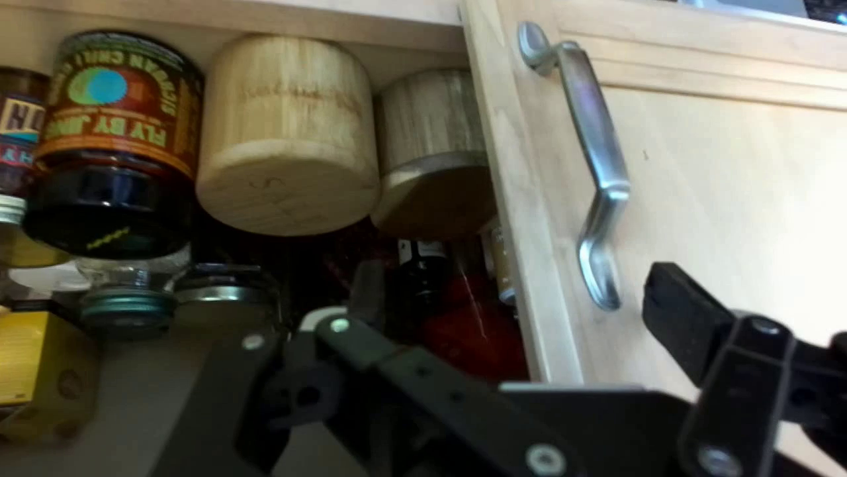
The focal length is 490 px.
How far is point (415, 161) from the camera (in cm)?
24.7
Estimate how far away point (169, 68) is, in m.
0.223
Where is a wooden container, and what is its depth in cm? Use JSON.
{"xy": [286, 176], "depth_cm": 21.8}
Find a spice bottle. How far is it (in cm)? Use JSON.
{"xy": [116, 153], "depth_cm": 19.8}
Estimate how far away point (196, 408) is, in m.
0.087
